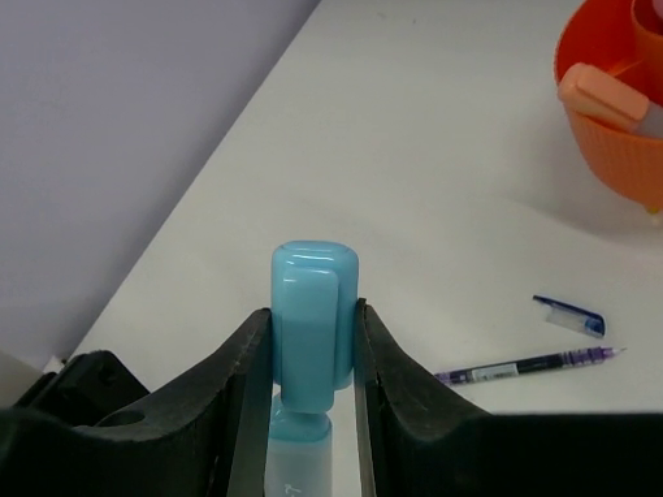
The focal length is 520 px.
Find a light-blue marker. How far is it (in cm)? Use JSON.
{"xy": [313, 272], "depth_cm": 13.1}
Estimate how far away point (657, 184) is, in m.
0.288
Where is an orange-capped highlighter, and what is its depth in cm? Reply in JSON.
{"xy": [592, 93], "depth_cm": 27.1}
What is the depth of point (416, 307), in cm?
39.6
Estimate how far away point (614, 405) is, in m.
0.296
